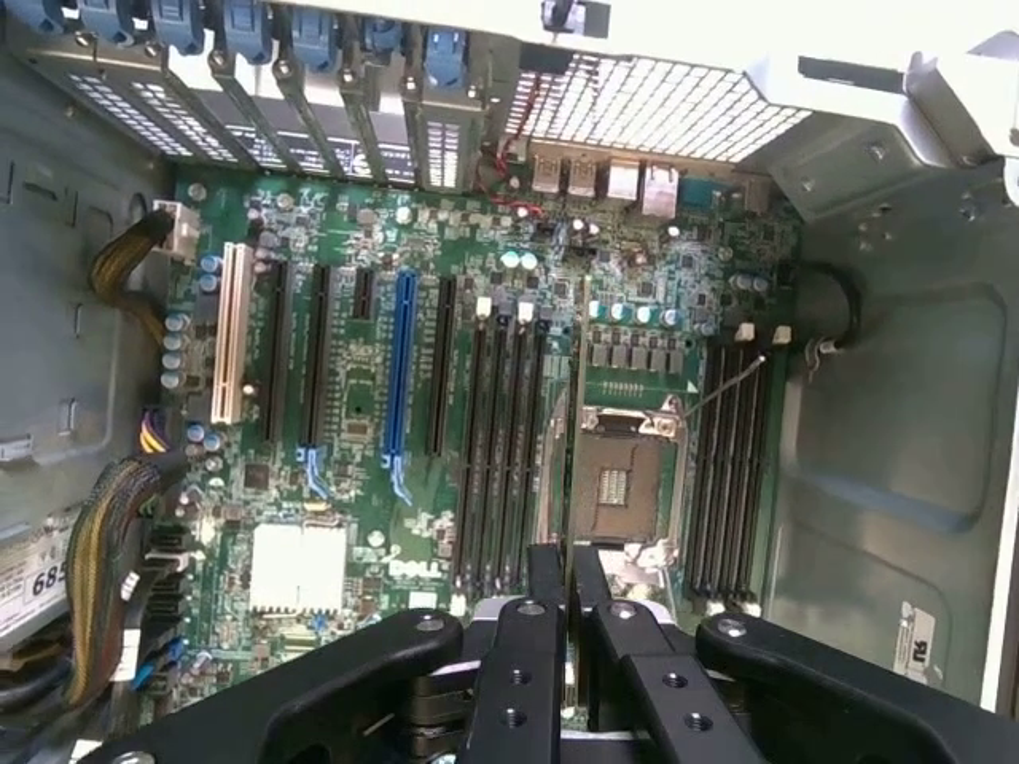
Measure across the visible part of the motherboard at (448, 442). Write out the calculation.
Real size ≈ 30.5 cm
Endpoints: (181, 437), (774, 449)
Size in pixels = sqrt((774 - 181)^2 + (449 - 437)^2) = 593 px
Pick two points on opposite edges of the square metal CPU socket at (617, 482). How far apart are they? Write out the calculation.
Real size ≈ 5.4 cm
Endpoints: (613, 540), (621, 439)
Size in pixels = sqrt((621 - 613)^2 + (540 - 439)^2) = 101 px
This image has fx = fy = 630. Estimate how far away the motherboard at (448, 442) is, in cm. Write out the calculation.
Depth = focal length * real size / size in pixels = 630 * 30.5 / 593 = 32.4 cm
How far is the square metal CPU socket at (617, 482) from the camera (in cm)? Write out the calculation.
Depth = focal length * real size / size in pixels = 630 * 5.4 / 101 = 33.7 cm
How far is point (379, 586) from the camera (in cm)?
31.9
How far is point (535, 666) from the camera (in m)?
0.090
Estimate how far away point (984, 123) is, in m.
0.189
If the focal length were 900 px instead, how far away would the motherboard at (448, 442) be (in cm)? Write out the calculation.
Depth = focal length * real size / size in pixels = 900 * 30.5 / 593 = 46.3 cm
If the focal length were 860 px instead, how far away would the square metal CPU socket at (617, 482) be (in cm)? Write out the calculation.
Depth = focal length * real size / size in pixels = 860 * 5.4 / 101 = 46.0 cm
